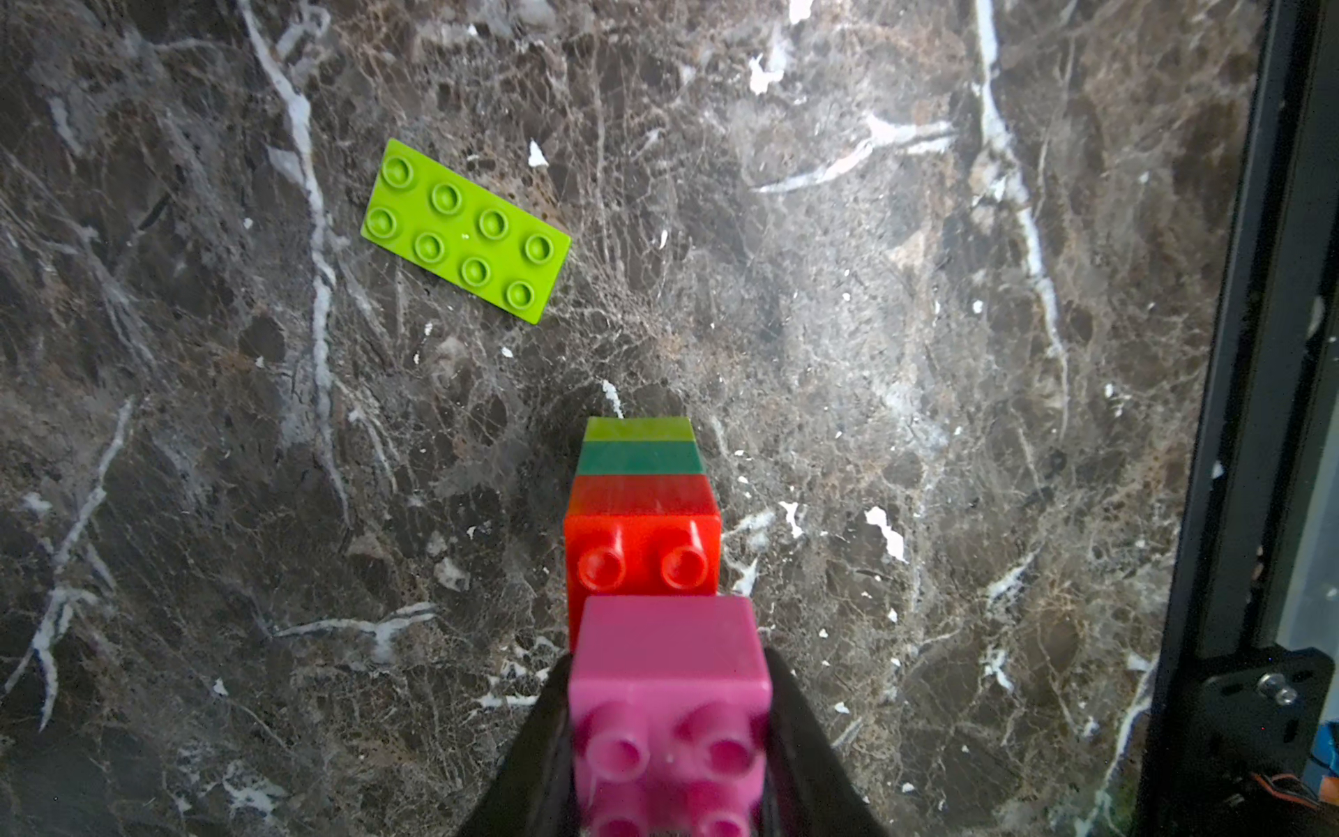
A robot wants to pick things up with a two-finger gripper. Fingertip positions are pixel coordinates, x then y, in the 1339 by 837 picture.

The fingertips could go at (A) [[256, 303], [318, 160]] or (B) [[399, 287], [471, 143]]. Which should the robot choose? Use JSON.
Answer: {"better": "B", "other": "misses"}

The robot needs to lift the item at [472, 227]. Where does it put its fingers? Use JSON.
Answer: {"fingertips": [[445, 311], [501, 156]]}

